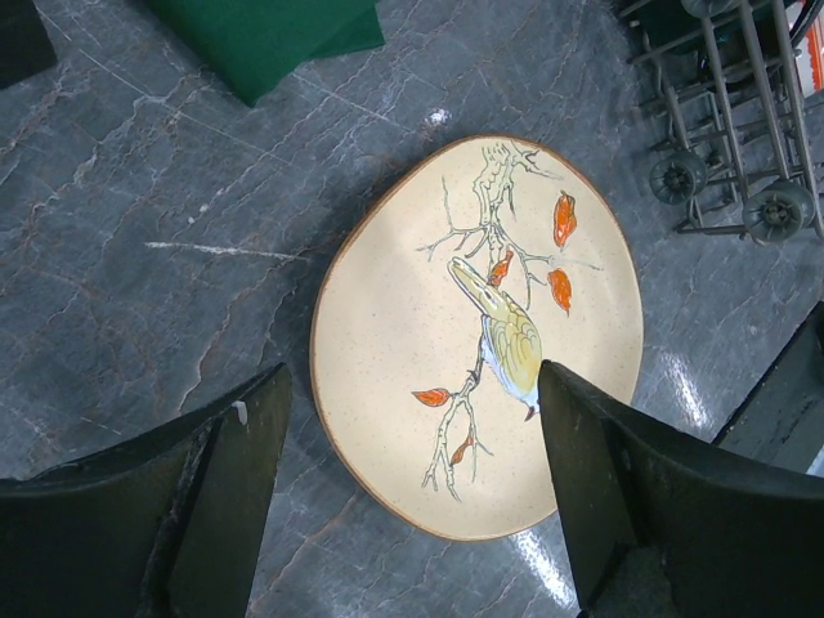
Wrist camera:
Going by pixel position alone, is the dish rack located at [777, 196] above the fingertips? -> Yes.
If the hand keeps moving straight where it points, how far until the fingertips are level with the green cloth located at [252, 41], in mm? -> 128 mm ahead.
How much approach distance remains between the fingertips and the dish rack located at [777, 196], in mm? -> The dish rack located at [777, 196]: 132 mm.
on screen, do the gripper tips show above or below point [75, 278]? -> In the image, the gripper tips are below point [75, 278].
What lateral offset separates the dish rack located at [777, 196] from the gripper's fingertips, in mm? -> 190 mm right, more or less.
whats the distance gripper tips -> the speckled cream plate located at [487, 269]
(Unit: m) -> The gap is 0.130 m.
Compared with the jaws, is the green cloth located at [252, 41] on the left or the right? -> That's left.
